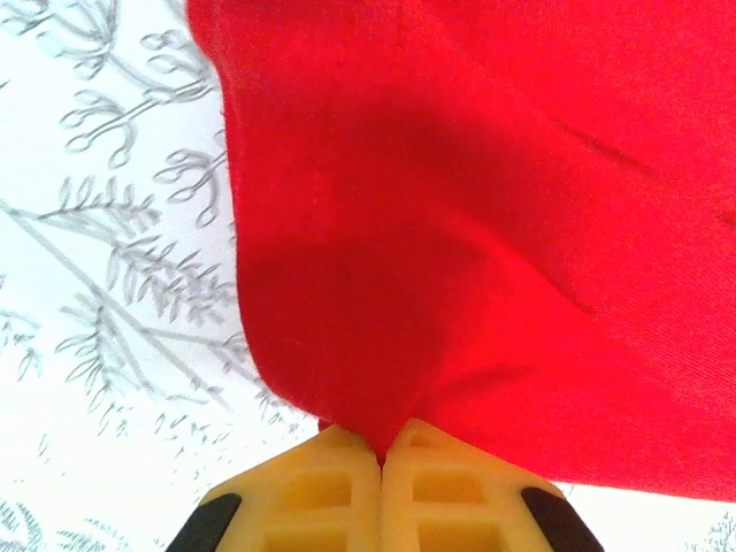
- What about the red cloth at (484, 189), within 10 centimeters of the jaw tips? Write 1 for yes and 0 for no.
- 1
